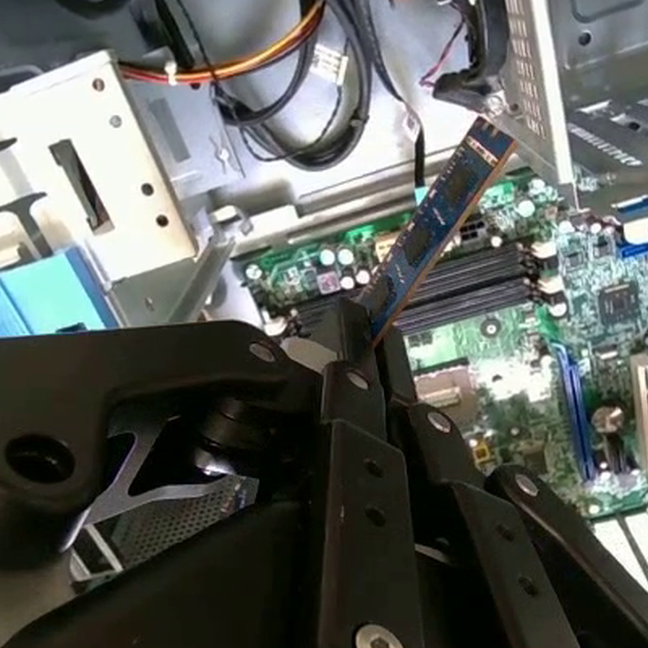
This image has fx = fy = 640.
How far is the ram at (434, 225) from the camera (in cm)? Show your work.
Physical span: about 4.8 cm
Endpoints: (370, 319), (499, 130)
Span in the image = sqrt((499 - 370)^2 + (319 - 130)^2) = 229 px
Depth = focal length * physical span / span in the image = 640 * 4.8 / 229 = 13.4 cm
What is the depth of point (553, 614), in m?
0.079
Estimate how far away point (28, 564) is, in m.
0.069
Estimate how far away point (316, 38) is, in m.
0.284
